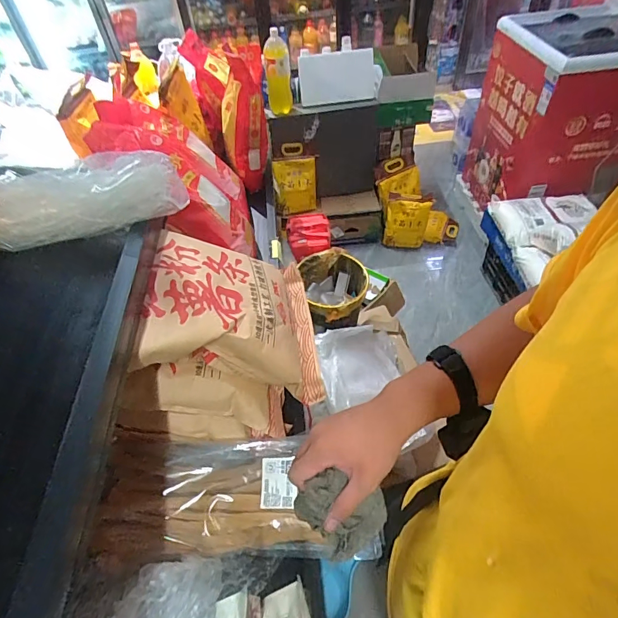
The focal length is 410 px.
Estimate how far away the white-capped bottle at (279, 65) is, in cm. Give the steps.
Opposite edges: (272, 26), (282, 114)
Actual size ≈ 37.0 cm
Size in pixels = √((282 - 272)² + (114 - 26)²) = 89 px
Distance = focal length · actual size / size in pixels = 410 · 37.0 / 89 = 170.4 cm
